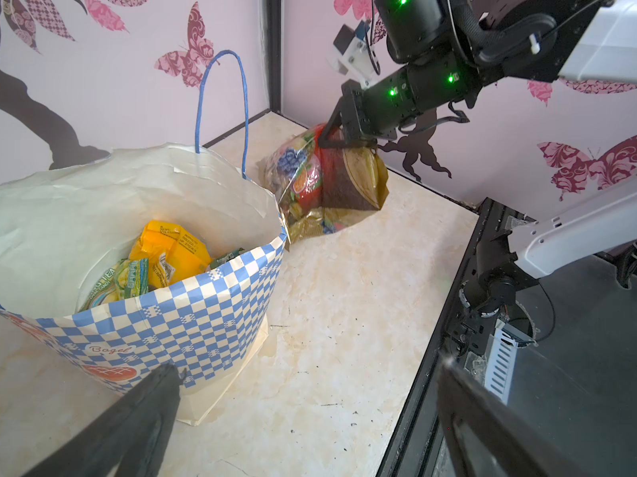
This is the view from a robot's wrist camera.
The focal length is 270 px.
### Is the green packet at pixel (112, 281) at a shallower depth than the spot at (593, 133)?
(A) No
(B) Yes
(B) Yes

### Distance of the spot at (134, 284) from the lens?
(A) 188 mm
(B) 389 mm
(B) 389 mm

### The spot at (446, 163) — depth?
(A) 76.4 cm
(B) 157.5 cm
(A) 76.4 cm

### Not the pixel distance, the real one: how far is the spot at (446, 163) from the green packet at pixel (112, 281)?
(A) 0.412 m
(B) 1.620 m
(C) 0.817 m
(C) 0.817 m

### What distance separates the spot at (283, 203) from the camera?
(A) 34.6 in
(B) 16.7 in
(B) 16.7 in

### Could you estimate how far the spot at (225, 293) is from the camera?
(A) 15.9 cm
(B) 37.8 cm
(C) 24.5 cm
(C) 24.5 cm

